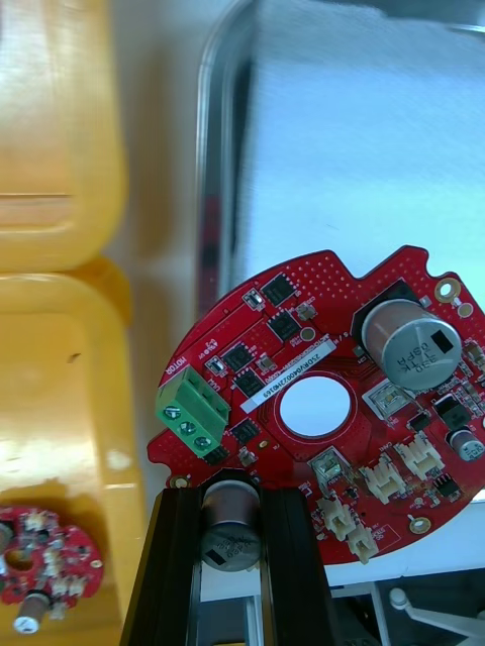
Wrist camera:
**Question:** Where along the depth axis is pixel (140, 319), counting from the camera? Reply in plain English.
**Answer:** The range from the camera to pixel (140, 319) is 211 mm.

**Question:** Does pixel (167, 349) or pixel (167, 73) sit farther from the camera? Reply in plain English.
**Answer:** Of pixel (167, 349) and pixel (167, 73), the more distant from the viewpoint is pixel (167, 349).

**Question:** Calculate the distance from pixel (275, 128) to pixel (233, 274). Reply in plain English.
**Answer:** distance from pixel (275, 128) to pixel (233, 274) is roughly 71 mm

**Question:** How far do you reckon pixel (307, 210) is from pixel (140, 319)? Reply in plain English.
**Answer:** Between pixel (307, 210) and pixel (140, 319), the distance is 103 mm.

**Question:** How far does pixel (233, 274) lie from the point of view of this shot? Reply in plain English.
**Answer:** Measured from the camera, pixel (233, 274) is 204 mm away.

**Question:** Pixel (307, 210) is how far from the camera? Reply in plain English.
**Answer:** Seen from the camera, pixel (307, 210) lies at a depth of 198 mm.

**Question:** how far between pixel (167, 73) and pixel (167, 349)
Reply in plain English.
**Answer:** The straight-line distance between pixel (167, 73) and pixel (167, 349) is 134 mm.

